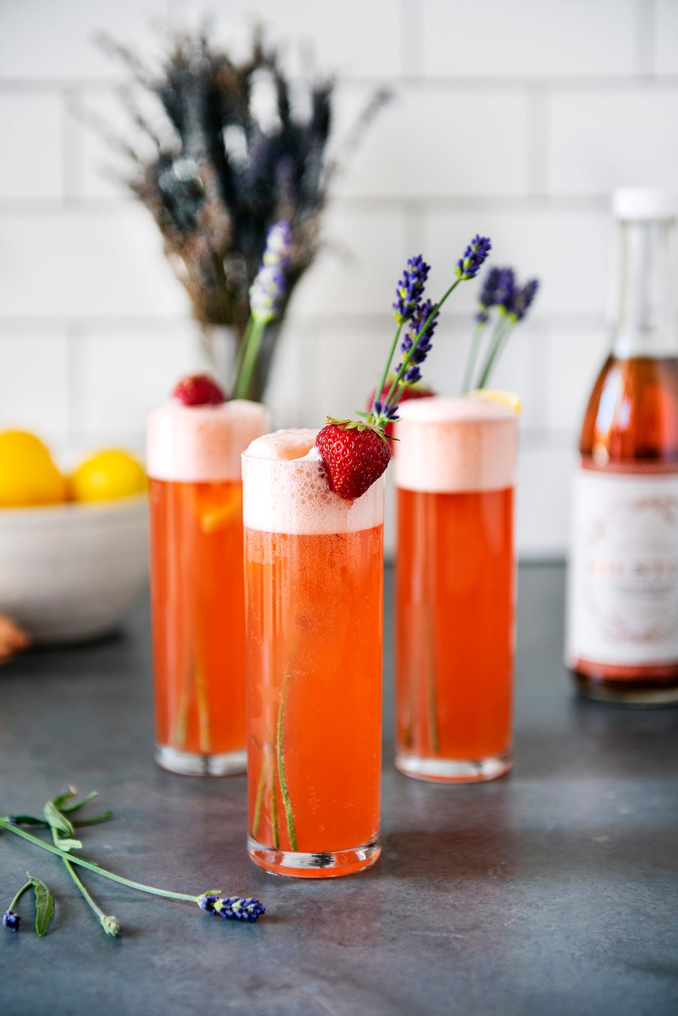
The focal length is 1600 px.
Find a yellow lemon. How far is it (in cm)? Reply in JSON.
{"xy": [108, 476], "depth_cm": 91.9}
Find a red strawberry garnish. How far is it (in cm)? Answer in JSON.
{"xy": [352, 456], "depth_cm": 58.4}
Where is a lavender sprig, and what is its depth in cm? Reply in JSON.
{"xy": [422, 332], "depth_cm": 59.8}
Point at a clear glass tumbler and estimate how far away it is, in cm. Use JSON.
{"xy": [313, 661], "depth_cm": 61.9}
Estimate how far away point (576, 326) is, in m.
1.130
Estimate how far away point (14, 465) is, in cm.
88.7
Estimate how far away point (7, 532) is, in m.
0.867
